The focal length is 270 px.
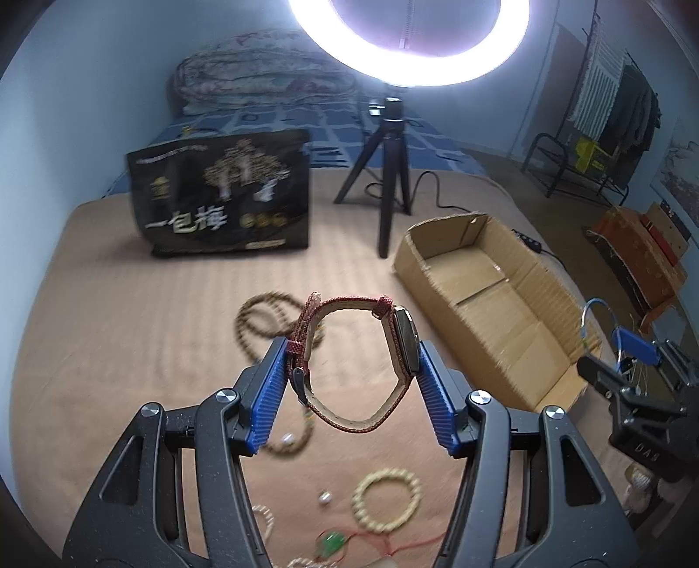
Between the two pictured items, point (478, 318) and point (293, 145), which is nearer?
point (293, 145)

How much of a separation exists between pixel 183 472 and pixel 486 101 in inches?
84.77

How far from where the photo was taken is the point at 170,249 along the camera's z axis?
0.986 ft

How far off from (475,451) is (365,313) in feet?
0.793

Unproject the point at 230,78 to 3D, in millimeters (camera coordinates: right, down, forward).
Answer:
(-437, -718, 712)

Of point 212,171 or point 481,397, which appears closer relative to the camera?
point 481,397

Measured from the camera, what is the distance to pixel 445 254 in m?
0.368

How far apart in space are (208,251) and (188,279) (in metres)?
0.046

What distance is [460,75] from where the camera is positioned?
0.719 feet

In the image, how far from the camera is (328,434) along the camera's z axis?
0.205 m

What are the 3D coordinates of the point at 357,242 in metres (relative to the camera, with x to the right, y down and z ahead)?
(0.010, -0.046, 0.372)

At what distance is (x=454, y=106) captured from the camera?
1.433m

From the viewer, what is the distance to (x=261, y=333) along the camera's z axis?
0.856ft

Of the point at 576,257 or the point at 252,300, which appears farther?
the point at 576,257

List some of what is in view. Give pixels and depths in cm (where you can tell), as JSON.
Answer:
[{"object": "watch", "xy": [356, 362], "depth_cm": 25.5}, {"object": "box", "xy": [493, 306], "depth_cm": 31.5}, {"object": "dark bead necklace", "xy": [258, 318]}, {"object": "green pendant", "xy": [331, 543]}, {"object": "tan cloth", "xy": [109, 306]}, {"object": "pale bead bracelet", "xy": [387, 493]}]

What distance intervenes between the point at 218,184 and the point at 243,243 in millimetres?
81

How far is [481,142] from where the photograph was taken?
5.470 ft

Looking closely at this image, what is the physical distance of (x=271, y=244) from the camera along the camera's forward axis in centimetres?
32.6
